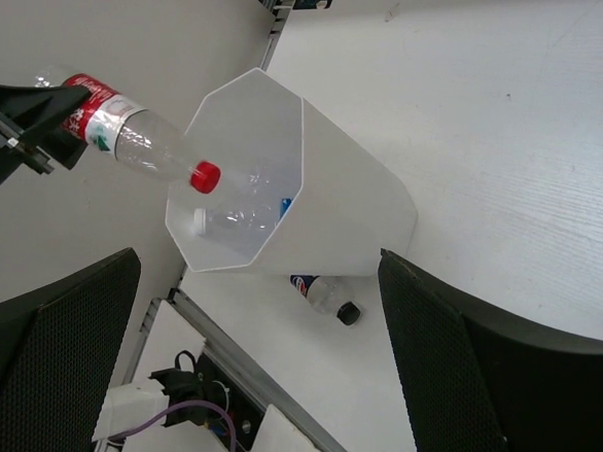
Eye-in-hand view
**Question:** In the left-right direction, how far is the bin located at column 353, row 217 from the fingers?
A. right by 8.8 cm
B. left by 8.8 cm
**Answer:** A

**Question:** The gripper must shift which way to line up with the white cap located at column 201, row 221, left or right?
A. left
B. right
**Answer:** A

